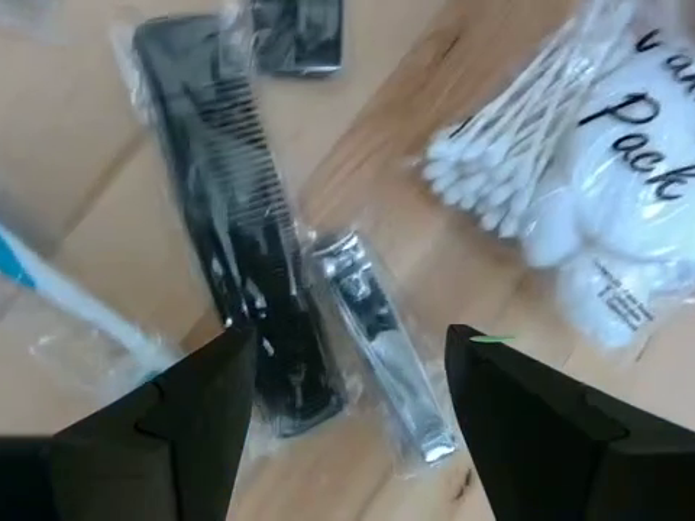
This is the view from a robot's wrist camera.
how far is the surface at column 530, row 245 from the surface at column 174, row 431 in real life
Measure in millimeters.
123
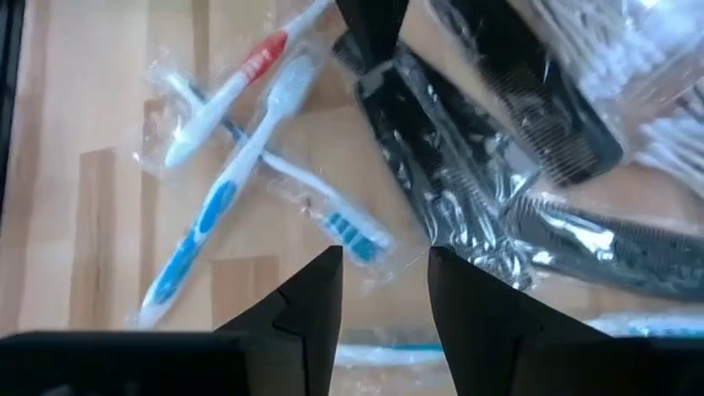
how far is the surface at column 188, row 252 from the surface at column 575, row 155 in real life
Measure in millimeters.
192
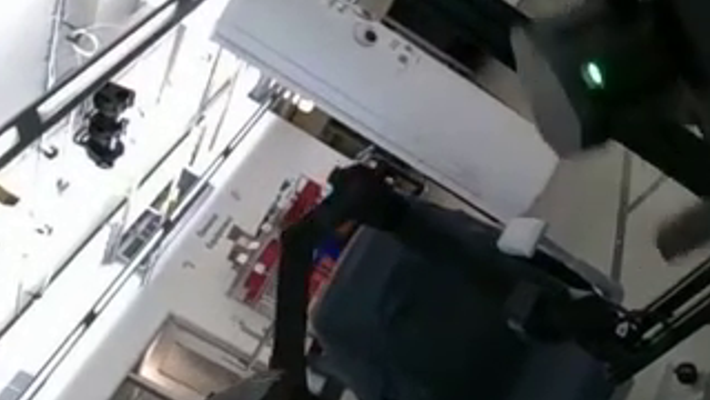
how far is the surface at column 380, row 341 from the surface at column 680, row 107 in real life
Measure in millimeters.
1592
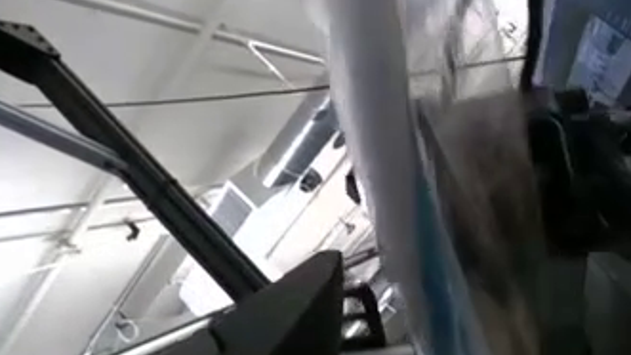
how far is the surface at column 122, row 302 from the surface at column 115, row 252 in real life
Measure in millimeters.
671
